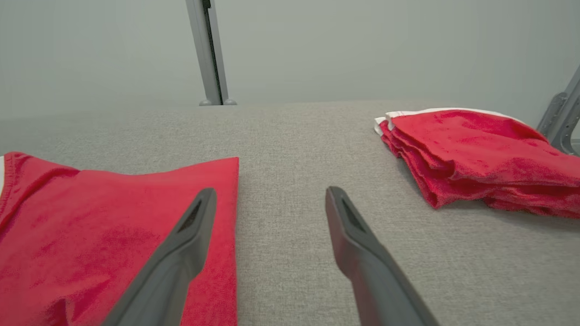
Which has more distance from the camera: the spot at (115, 231) or the spot at (369, 73)?
=> spot at (369, 73)
I need to know which is nearer the camera, the spot at (10, 277) or the spot at (341, 115).
=> spot at (10, 277)
Which is more close to camera, the spot at (206, 280) or the spot at (73, 94)?
=> spot at (206, 280)
